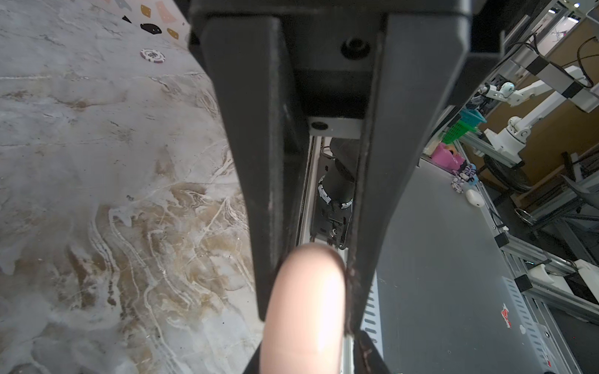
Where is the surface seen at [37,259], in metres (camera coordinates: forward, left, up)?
(0.247, 0.247, -0.064)

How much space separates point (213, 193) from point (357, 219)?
332 millimetres

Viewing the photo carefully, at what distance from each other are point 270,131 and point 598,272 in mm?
998

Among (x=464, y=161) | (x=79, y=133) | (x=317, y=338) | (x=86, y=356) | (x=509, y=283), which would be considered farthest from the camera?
(x=464, y=161)

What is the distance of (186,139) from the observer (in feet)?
1.37

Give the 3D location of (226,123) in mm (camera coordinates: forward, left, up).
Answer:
(70, 20, 16)

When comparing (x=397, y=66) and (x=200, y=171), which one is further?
(x=200, y=171)

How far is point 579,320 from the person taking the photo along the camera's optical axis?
20.87 inches

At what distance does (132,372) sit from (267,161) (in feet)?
0.84

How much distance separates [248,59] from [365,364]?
8.8cm

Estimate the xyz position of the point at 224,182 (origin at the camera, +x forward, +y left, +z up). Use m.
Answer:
(0.391, 0.113, 0.005)

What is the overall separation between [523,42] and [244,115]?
0.69 m

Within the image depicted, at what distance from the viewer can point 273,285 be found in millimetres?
74

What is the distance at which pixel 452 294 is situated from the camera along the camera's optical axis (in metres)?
0.42

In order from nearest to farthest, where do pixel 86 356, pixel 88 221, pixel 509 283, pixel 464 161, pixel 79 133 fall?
pixel 86 356 < pixel 88 221 < pixel 79 133 < pixel 509 283 < pixel 464 161

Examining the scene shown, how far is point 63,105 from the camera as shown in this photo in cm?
37.1

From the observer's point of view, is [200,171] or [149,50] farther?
[149,50]

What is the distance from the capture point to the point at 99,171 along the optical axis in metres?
0.33

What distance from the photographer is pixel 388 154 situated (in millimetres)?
64

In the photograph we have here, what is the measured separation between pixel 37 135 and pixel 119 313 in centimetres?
24.0

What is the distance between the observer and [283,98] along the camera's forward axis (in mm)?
72

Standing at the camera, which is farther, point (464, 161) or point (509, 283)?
point (464, 161)

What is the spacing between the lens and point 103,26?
52.4 centimetres
